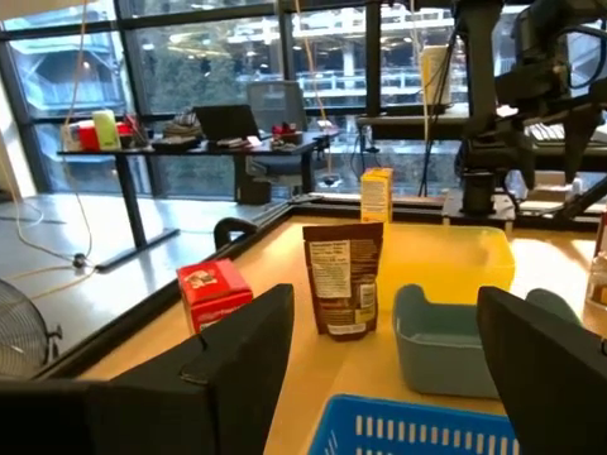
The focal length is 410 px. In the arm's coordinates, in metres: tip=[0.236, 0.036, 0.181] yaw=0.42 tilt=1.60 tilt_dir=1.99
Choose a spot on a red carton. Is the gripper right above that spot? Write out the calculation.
Red carton: at (214, 290)
Spot straight below the gripper: below the image
Error right in the image ~ -0.103 m
Error up in the image ~ 0.159 m
Image right, in the arm's axes = (cos(yaw), sin(yaw)) = (cos(0.42), sin(0.42)) = (0.913, 0.408)
Image up, in the arm's axes = (-sin(yaw), cos(yaw)) = (-0.408, 0.913)
Move = error right * image right + error up * image up = -0.103 * (0.913, 0.408) + 0.159 * (-0.408, 0.913) = (-0.159, 0.103) m
Target = tip + move = (0.236, 0.036) + (-0.159, 0.103) = (0.077, 0.139) m
Distance to move = sqrt((-0.159)**2 + 0.103**2) = 0.189 m
Lined up (within 0.02 m)? 0.189 >= 0.02, so no
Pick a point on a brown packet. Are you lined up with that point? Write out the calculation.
Brown packet: at (344, 245)
Spot straight below the gripper: below the image
Error right in the image ~ -0.013 m
Error up in the image ~ 0.280 m
Image right, in the arm's axes = (cos(yaw), sin(yaw)) = (cos(0.42), sin(0.42)) = (0.913, 0.408)
Image up, in the arm's axes = (-sin(yaw), cos(yaw)) = (-0.408, 0.913)
Move = error right * image right + error up * image up = -0.013 * (0.913, 0.408) + 0.280 * (-0.408, 0.913) = (-0.126, 0.250) m
Target = tip + move = (0.236, 0.036) + (-0.126, 0.250) = (0.110, 0.286) m
Distance to move = sqrt((-0.126)**2 + 0.250**2) = 0.280 m
Lined up (within 0.02 m)? 0.280 >= 0.02, so no
